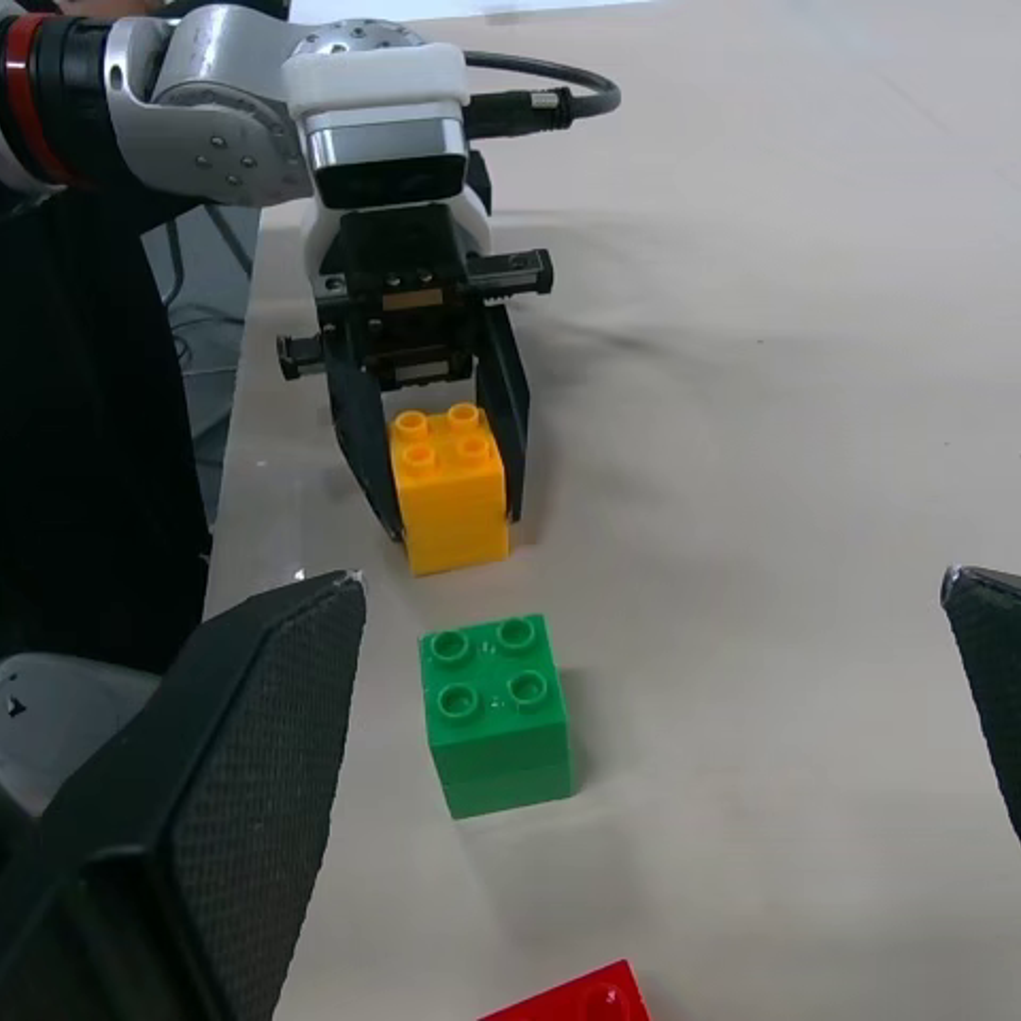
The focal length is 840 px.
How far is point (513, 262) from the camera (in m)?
0.273
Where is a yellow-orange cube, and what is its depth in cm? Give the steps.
Position in the image: (443, 488)
Edges: (438, 414), (464, 567)
Apparent size = sqrt((464 - 438)^2 + (567 - 414)^2) = 155 px
True size: about 4.7 cm
Distance = focal length * true size / apparent size = 840 * 4.7 / 155 = 25.5 cm
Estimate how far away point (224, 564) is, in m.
0.263
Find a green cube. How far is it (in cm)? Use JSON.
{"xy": [496, 713], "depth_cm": 18.4}
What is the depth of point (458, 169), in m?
0.228
